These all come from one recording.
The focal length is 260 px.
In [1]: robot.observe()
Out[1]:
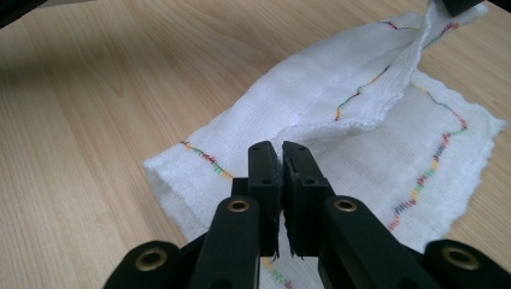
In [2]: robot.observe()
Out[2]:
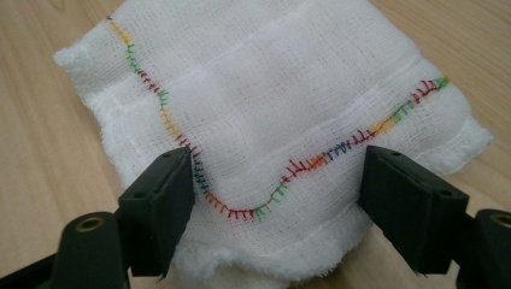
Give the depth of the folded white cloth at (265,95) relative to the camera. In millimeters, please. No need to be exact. I'd say 100 mm.
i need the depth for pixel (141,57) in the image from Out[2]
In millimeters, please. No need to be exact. Roughly 111 mm.
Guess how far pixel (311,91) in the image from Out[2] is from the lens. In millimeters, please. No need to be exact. Depth: 98 mm.
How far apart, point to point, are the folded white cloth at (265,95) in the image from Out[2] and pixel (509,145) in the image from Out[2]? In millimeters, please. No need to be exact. roughly 115 mm
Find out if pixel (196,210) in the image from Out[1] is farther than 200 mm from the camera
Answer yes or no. No.
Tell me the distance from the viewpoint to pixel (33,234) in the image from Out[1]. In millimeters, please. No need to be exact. I'd estimate 152 mm.
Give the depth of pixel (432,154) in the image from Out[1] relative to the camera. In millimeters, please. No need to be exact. The depth is 205 mm.
